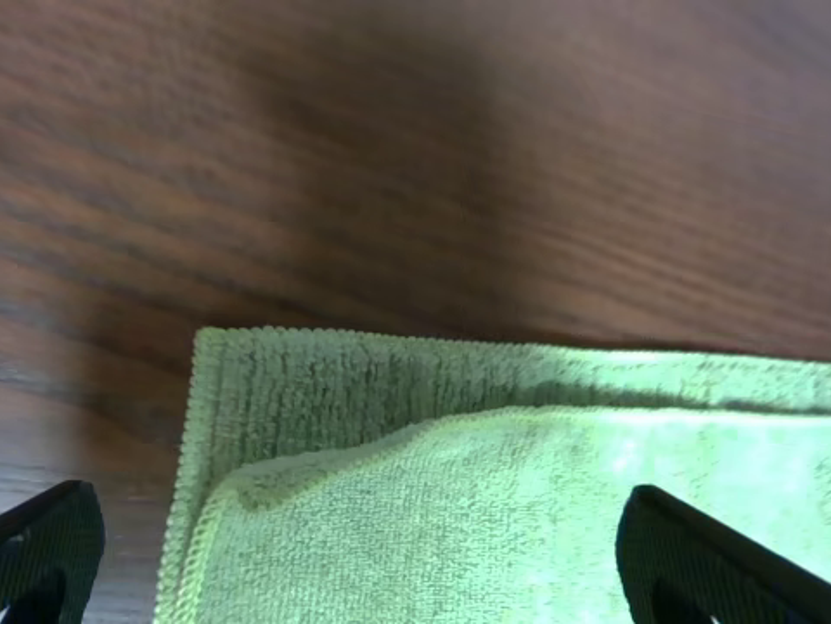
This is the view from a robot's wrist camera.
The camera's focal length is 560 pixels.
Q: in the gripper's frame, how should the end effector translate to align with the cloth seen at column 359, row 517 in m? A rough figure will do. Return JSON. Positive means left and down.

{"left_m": 0.00, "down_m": 0.04}

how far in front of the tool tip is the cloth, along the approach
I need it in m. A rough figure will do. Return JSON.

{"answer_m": 0.04}

